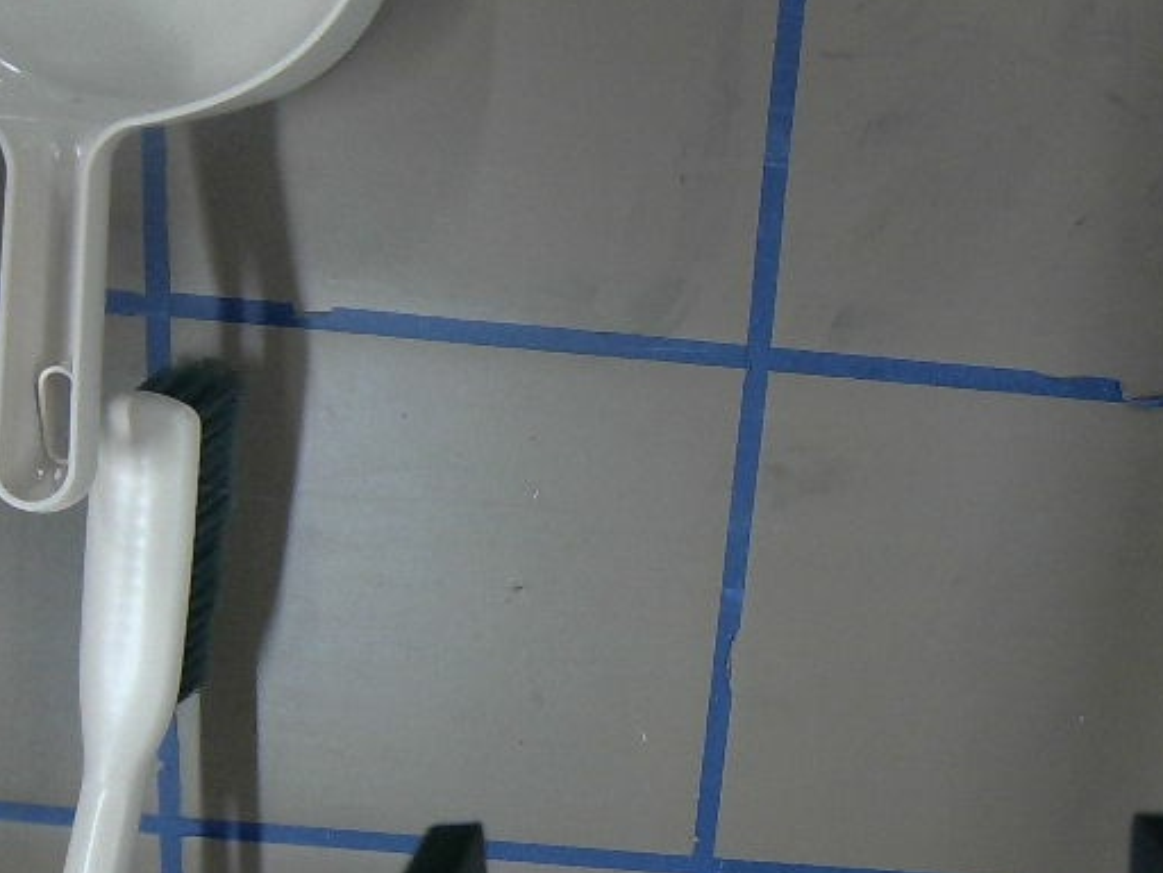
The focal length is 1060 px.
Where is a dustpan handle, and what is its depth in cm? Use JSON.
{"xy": [57, 167], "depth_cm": 34.7}
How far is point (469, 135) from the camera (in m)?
0.413
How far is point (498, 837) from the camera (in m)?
0.482
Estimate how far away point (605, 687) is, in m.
0.466
